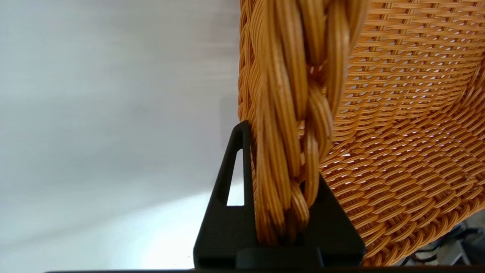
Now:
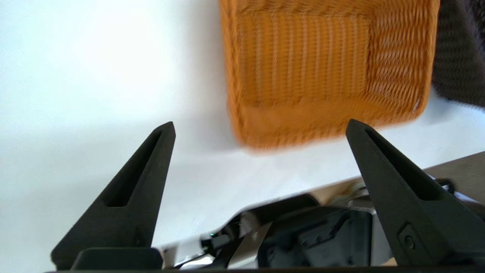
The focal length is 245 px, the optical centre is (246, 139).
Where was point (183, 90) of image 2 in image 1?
[194, 117]
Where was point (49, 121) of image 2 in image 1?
out of view
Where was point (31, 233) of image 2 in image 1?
out of view
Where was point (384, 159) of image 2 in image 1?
on the gripper
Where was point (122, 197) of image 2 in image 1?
on the gripper
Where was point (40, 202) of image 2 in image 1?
out of view
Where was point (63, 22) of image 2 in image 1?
out of view
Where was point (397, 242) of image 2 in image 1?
on the gripper
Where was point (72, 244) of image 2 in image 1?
on the gripper
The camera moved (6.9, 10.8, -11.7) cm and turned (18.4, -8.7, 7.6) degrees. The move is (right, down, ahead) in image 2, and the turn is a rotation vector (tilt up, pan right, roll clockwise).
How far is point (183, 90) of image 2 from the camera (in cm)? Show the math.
Match in image 1: (194, 117)
Lens distortion: small
With the camera's turn undone = (194, 117) rotated by (-18.4, 8.7, -7.6) degrees = (234, 201)
Disparity in y = 201 - 90 = 111 px
Pixels from centre = 201 - 139 = 62 px
Depth = (focal length * move down - pixels from centre * move ahead) / disparity = (245 * 10.8 - 62 * (-11.7)) / 111 = (2646 - (-725.4)) / 111 = 3371.4 / 111 = 30.4 cm
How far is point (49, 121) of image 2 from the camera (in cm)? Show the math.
Match in image 1: out of view, so can't triangulate
Depth by eye ≈ 25.7 cm
